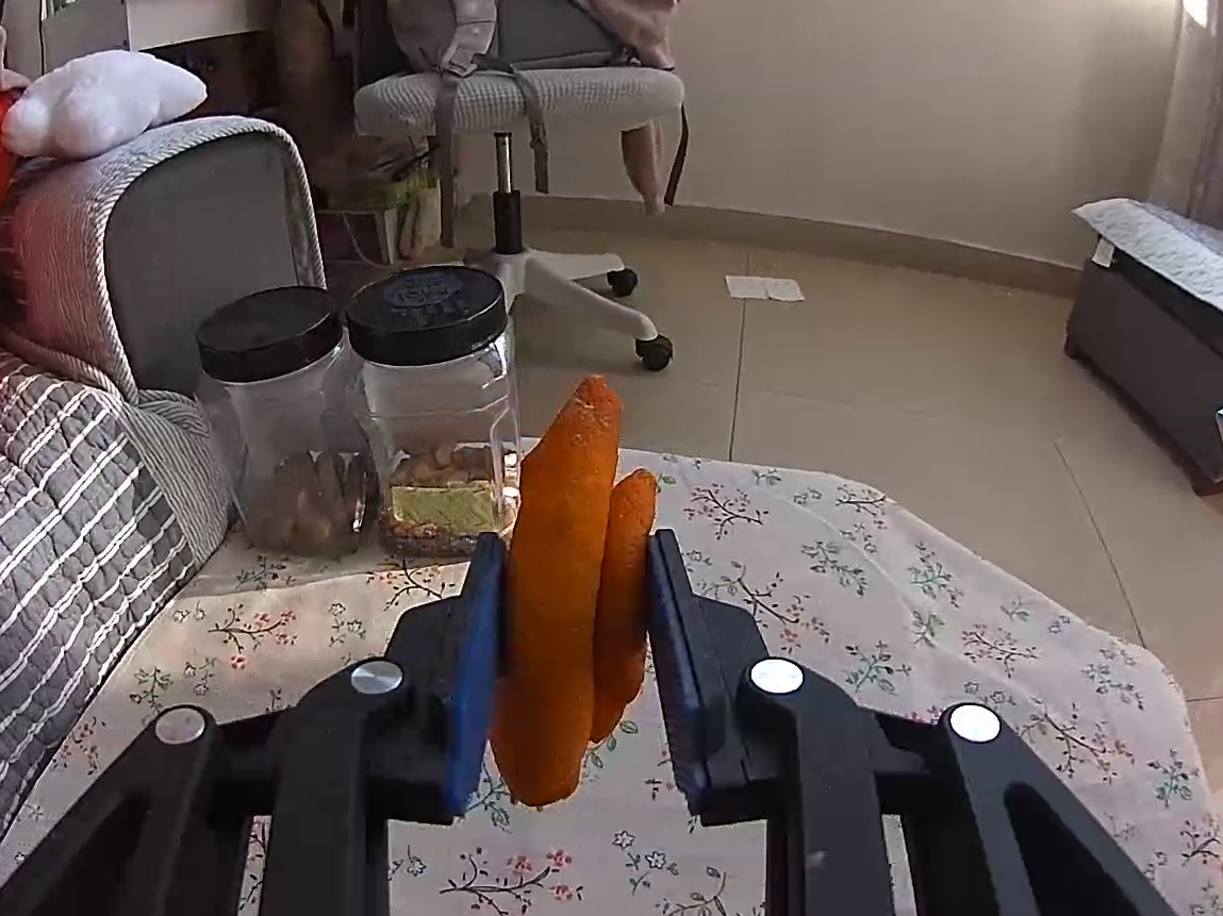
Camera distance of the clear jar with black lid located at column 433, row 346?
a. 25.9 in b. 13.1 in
b.
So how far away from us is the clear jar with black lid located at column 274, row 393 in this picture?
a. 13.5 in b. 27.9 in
a.
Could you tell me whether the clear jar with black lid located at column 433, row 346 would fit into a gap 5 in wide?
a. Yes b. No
a.
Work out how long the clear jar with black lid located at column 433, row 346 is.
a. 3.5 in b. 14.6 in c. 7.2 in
c.
